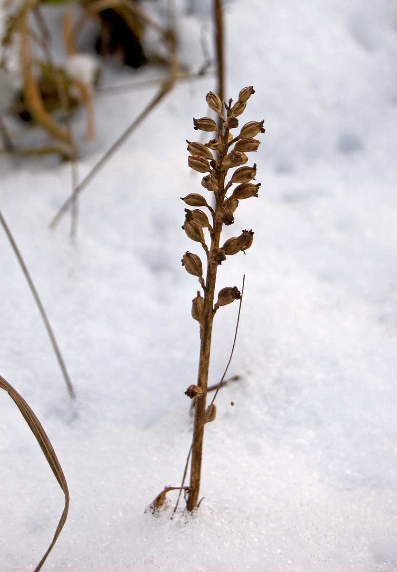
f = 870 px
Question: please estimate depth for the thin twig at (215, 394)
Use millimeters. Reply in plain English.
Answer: The range from the camera to the thin twig at (215, 394) is 465 mm.

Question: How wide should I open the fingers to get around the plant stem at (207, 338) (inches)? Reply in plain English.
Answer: The breadth of the plant stem at (207, 338) is about 0.2 in.

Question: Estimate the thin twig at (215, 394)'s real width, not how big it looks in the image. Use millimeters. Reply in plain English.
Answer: The thin twig at (215, 394) measures 1 mm across.

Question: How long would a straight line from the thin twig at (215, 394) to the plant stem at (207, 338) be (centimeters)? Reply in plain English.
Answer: The direct distance between the thin twig at (215, 394) and the plant stem at (207, 338) works out to 3.7 cm.

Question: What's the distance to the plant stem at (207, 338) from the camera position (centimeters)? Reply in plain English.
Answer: The camera is separated from the plant stem at (207, 338) by 48.8 cm.

